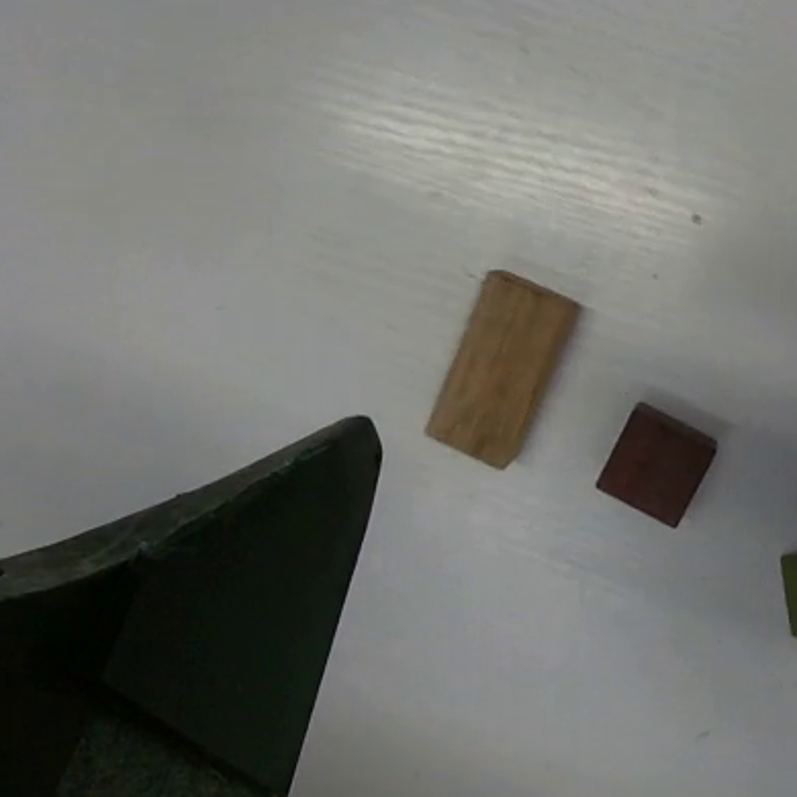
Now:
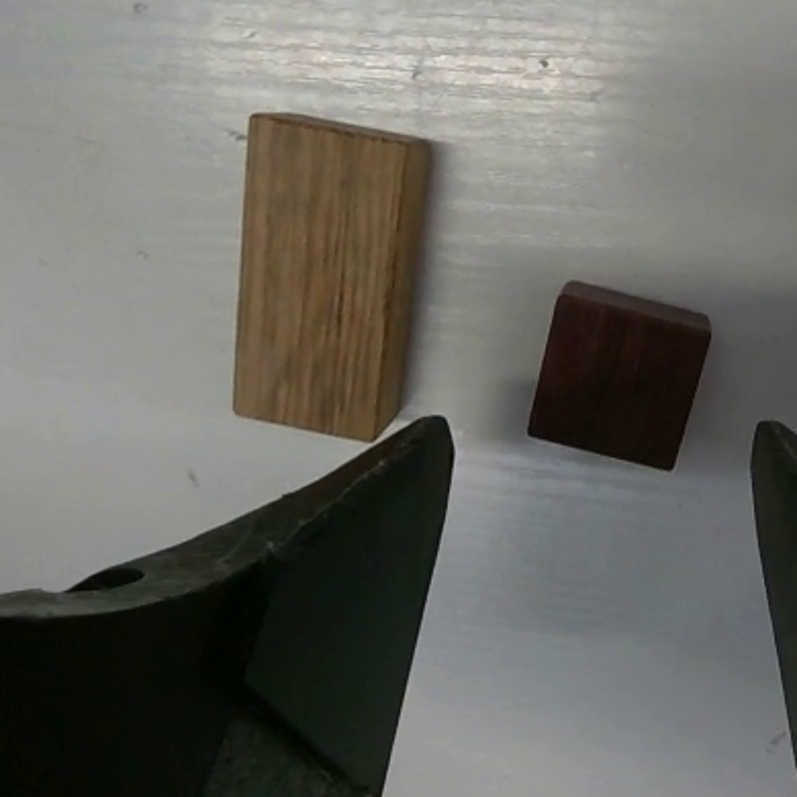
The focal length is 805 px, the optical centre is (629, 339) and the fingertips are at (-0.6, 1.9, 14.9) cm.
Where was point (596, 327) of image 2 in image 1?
[650, 431]
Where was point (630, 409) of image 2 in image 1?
[659, 484]
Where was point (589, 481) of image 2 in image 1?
[624, 527]
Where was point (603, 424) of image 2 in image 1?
[642, 490]
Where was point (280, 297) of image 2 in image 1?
[474, 373]
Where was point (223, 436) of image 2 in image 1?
[406, 445]
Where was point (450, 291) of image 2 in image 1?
[569, 391]
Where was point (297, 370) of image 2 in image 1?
[470, 417]
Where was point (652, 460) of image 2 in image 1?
[665, 519]
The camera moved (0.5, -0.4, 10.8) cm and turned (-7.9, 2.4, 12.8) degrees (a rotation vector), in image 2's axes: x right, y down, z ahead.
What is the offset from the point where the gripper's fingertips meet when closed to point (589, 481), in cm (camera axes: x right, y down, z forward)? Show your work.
Same point in image 1: (624, 527)
Lens distortion: small
Without the rotation = (624, 527) rotated by (7.9, -2.4, -12.8) degrees = (620, 414)
Disparity in y = 414 − 481 = -67 px
Pixels from centre = 414 − 339 = 75 px
Depth = (focal length × move down − pixels from centre × move ahead) / disparity = (805 × (-0.4) − 75 × 10.8) / (-67) = (-322 − 810) / (-67) = -1132 / (-67) = 16.9 cm
Right of the camera = (x − centre x) × depth / focal length = (589 − 629) × 16.9 / 805 = -0.8 cm
Down from the camera = (y − centre y) × depth / focal length = (481 − 339) × 16.9 / 805 = 3.0 cm
From the fingertips = (right, down, depth) − fingertips = (-0.8, 3.0, 16.9) − (-0.6, 1.9, 14.9) = (-0.2, 1.1, 2.0) cm
Is that point where the fingertips would close? no
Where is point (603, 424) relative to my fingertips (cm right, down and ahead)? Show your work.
Same point in image 1: (642, 490)
Lens distortion: too large to triangulate
Depth by eye ≈ 15.5 cm
Right of the camera = (x − centre x) × depth / focal length = (603 − 629) × 15.5 / 805 = -0.5 cm
Down from the camera = (y − centre y) × depth / focal length = (424 − 339) × 15.5 / 805 = 1.6 cm
From the fingertips = (right, down, depth) − fingertips = (-0.5, 1.6, 15.5) − (-0.6, 1.9, 14.9) = (0.1, -0.3, 0.6) cm
Is that point where the fingertips would close? maybe
